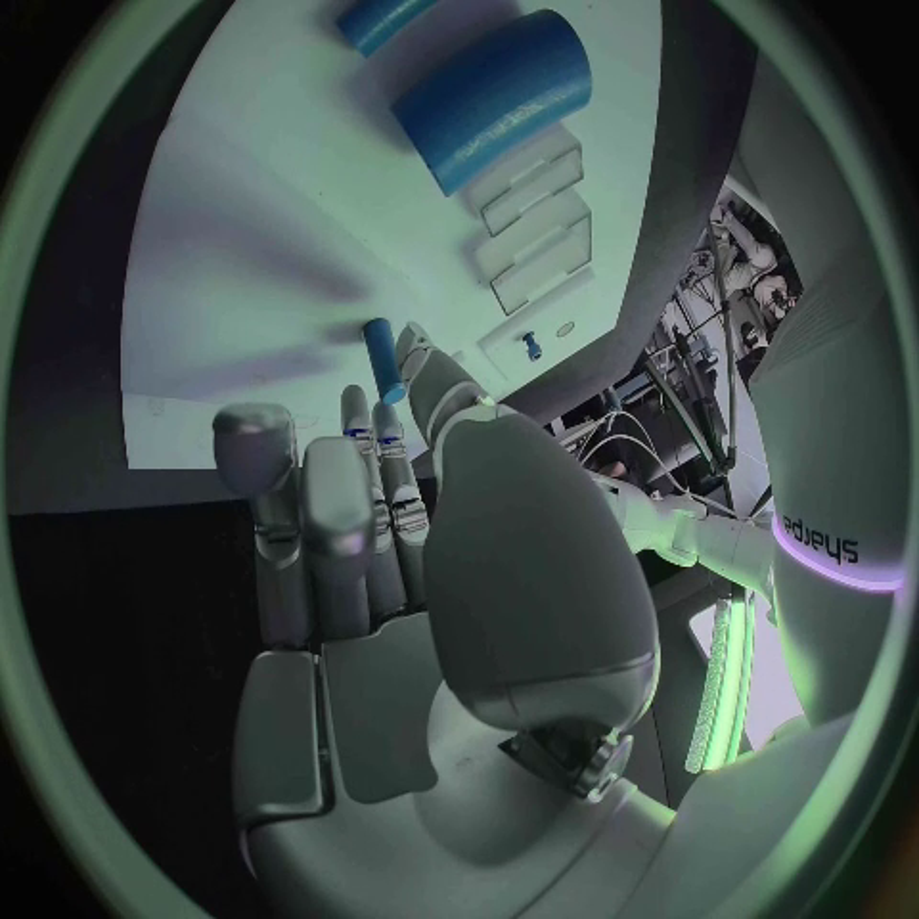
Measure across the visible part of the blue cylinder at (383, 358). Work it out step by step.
Real size: about 4.4 cm
Edge pixels: (374, 319), (394, 403)
Size in pixels = sqrt((394 - 374)^2 + (403 - 319)^2) = 86 px
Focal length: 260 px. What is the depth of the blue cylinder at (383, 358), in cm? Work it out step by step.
Distance = focal length * real size / size in pixels = 260 * 4.4 / 86 = 13.3 cm
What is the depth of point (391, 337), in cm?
13.6
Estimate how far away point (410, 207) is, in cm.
9.2
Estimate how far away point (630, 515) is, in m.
0.362
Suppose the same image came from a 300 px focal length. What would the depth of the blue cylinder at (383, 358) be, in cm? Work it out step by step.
Distance = focal length * real size / size in pixels = 300 * 4.4 / 86 = 15.3 cm
